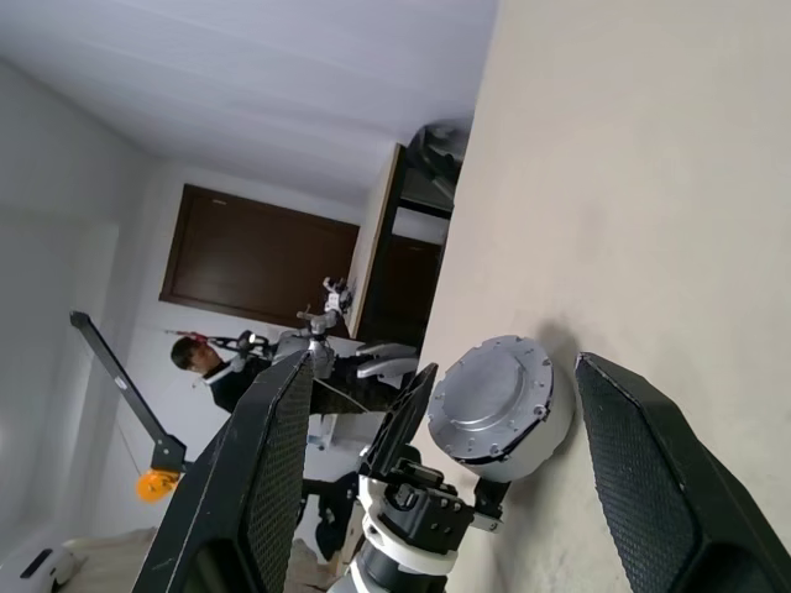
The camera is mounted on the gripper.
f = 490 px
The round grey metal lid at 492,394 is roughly 9 centimeters across.
